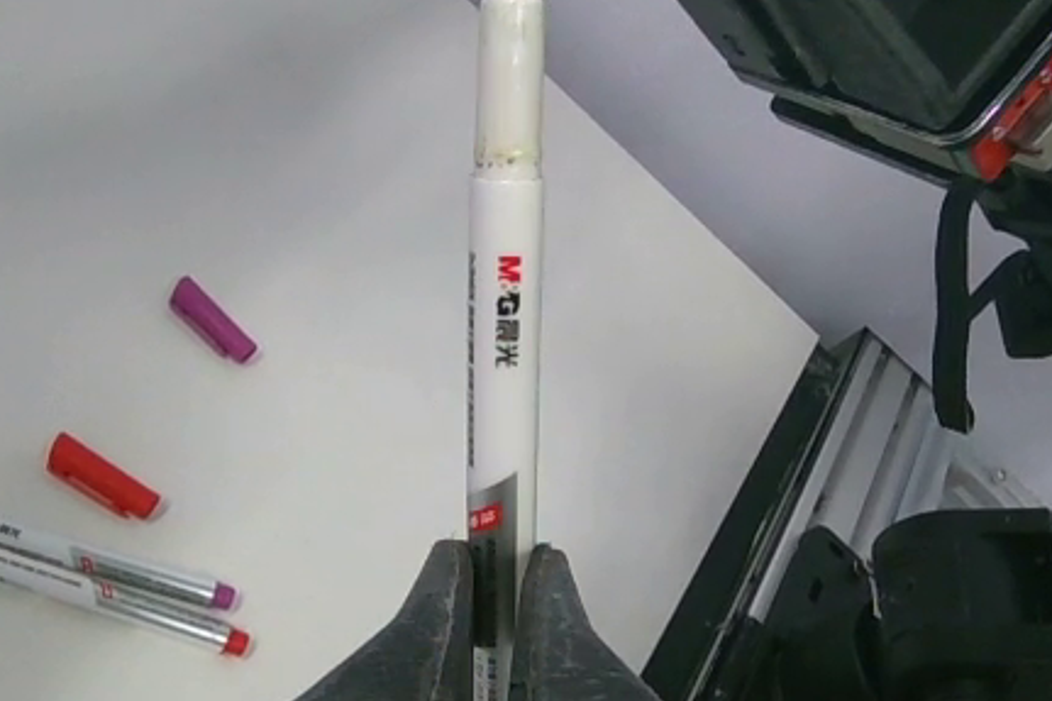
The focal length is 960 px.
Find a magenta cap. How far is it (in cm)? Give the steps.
Position in the image: (191, 304)
Opposite edges: (176, 288), (247, 358)
Apparent size = √((247 − 176)² + (358 − 288)²) = 100 px
Physical size ≈ 4.1 cm
Distance = focal length × physical size / apparent size = 960 × 4.1 / 100 = 39.4 cm
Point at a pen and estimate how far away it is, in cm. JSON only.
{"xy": [72, 587], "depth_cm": 32.4}
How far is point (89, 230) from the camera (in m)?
0.394
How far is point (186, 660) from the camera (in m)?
0.338
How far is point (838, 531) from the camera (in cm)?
55.6
